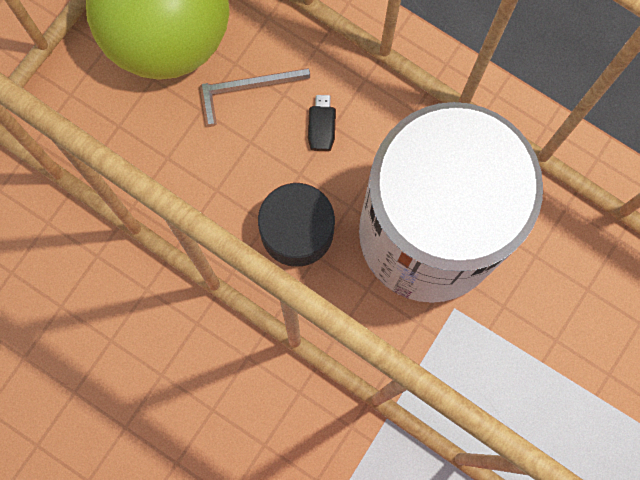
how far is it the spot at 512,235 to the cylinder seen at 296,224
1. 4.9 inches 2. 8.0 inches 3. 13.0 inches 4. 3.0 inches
1
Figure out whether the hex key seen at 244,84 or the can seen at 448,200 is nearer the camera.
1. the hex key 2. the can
2
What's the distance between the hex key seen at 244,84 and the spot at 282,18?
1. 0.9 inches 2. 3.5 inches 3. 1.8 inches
3
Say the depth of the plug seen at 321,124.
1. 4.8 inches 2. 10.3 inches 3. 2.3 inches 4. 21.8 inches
4
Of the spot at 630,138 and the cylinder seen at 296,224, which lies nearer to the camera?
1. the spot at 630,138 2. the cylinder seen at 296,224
2
